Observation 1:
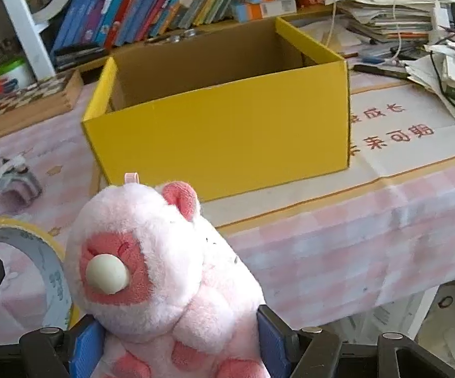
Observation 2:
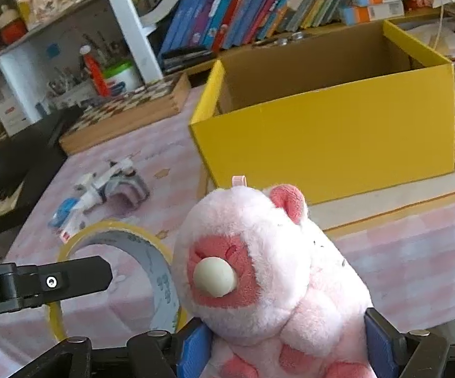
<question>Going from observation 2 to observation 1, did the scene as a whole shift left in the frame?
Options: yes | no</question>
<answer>yes</answer>
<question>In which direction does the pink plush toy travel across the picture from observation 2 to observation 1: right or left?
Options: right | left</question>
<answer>left</answer>
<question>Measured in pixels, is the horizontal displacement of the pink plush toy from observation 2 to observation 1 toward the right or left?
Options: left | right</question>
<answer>left</answer>
